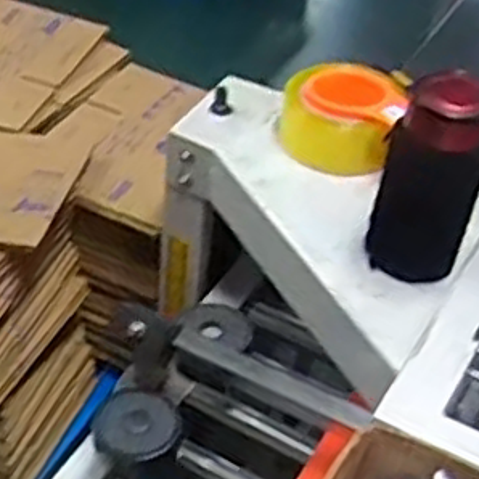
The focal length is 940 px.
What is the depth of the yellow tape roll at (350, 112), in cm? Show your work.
Endpoints: (280, 109), (404, 109)
Actual size ≈ 11.6 cm
Apparent size = 404 - 280 = 124 px
Depth = focal length · actual size / apparent size = 940 · 11.6 / 124 = 87.9 cm
